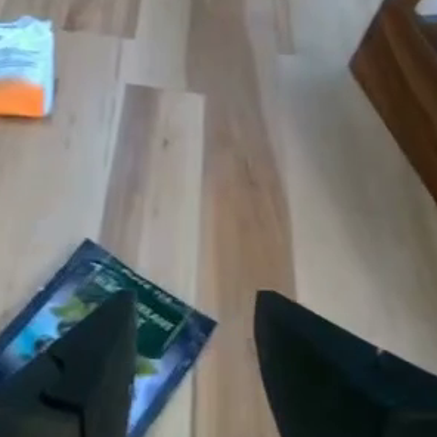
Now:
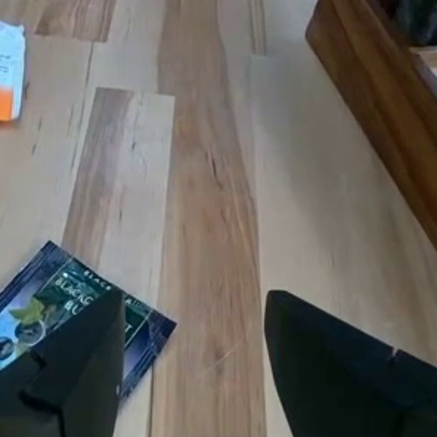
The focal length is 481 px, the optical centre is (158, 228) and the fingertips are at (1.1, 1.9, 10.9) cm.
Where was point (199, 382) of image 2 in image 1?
[240, 381]
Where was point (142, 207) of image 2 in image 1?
[177, 206]
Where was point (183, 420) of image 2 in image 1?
[226, 419]
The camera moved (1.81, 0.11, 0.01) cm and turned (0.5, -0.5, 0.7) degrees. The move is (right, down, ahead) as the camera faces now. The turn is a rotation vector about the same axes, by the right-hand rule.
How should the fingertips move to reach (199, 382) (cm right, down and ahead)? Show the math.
In image 1: (240, 381)
Lens distortion: small
Corrected for the turn = (240, 381) rotated by (-0.5, 0.5, -0.7) degrees = (246, 385)
Disparity in x = 246 - 199 = 47 px
Pixels from centre = 246 - 158 = 88 px
Depth = (focal length * move right - pixels from centre * move ahead) / disparity = (481 * 1.81 - 88 * 0.01) / 47 = (870.61 - 0.88) / 47 = 869.73 / 47 = 18.5 cm
Right of the camera = (x - centre x) * depth / focal length = (199 - 158) * 18.5 / 481 = 1.6 cm
Down from the camera = (y - centre y) * depth / focal length = (382 - 228) * 18.5 / 481 = 5.9 cm
Offset = (right, down, depth) - fingertips = (1.6, 5.9, 18.5) - (1.1, 1.9, 10.9) = (0.5, 4.0, 7.6) cm
Is that point where the fingertips would close? no
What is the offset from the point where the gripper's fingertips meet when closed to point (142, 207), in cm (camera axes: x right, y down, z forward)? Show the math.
In image 1: (177, 206)
Lens distortion: small
Corrected for the turn = (177, 206) rotated by (-0.5, 0.5, -0.7) degrees = (181, 210)
Disparity in x = 181 - 142 = 39 px
Pixels from centre = 181 - 158 = 23 px
Depth = (focal length * move right - pixels from centre * move ahead) / disparity = (481 * 1.81 - 23 * 0.01) / 39 = (870.61 - 0.23) / 39 = 870.38 / 39 = 22.3 cm
Right of the camera = (x - centre x) * depth / focal length = (142 - 158) * 22.3 / 481 = -0.7 cm
Down from the camera = (y - centre y) * depth / focal length = (207 - 228) * 22.3 / 481 = -1.0 cm
Offset = (right, down, depth) - fingertips = (-0.7, -1.0, 22.3) - (1.1, 1.9, 10.9) = (-1.8, -2.9, 11.4) cm
Is that point where the fingertips would close? no
